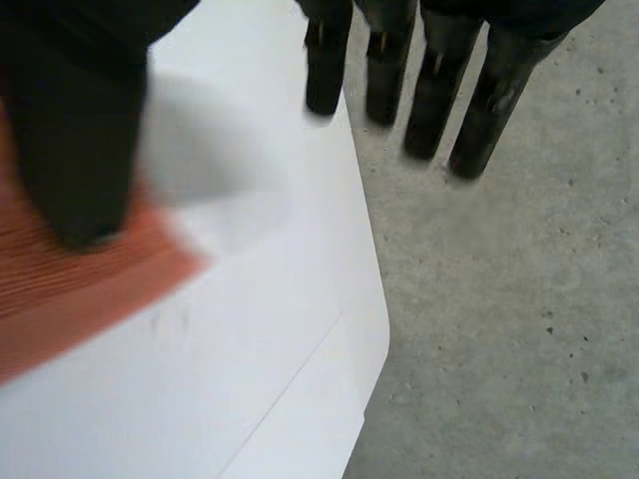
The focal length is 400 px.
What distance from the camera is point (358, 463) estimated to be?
68.1cm

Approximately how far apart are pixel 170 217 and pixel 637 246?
19.87 inches

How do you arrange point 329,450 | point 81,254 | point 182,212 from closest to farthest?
point 81,254 < point 182,212 < point 329,450

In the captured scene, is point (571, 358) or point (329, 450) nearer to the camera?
point (329, 450)

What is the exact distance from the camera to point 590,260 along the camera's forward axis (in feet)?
1.530

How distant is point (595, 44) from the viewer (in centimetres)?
41.3

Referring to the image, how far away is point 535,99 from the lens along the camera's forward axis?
44.6 centimetres

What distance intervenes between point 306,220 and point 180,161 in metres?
0.156

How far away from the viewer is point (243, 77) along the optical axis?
11.34 inches

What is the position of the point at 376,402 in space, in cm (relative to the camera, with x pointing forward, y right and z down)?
(63.3, 9.8, 26.9)

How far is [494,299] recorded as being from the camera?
1.708 feet

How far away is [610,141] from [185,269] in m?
0.469

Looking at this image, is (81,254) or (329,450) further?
(329,450)

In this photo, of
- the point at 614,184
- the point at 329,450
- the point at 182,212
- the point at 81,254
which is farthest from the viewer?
the point at 614,184

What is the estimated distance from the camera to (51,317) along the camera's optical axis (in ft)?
0.468

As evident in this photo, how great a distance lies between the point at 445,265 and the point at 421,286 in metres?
0.046

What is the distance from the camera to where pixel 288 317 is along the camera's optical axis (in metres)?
0.302

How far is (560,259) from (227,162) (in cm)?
42.9

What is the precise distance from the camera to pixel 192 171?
0.732 feet

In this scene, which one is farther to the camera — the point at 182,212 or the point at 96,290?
the point at 182,212

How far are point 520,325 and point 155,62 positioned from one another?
0.516m

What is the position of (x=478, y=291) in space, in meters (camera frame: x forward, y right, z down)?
(0.526, 0.218, 0.075)

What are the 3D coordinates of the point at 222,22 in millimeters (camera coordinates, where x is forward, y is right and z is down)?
(271, -65, -148)
